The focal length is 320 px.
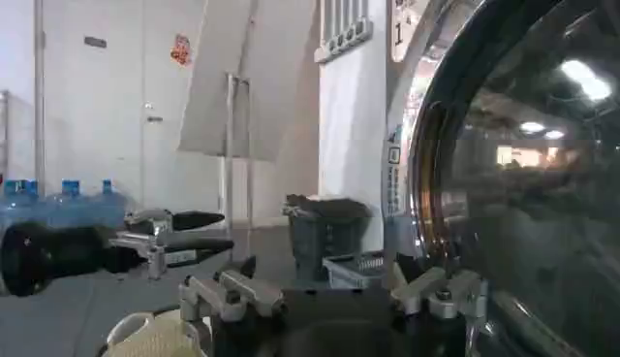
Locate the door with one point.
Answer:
[523,165]

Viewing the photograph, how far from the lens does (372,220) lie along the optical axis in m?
1.586

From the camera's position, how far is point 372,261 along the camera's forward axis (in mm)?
1393

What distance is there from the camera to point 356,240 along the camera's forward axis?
1.672 m
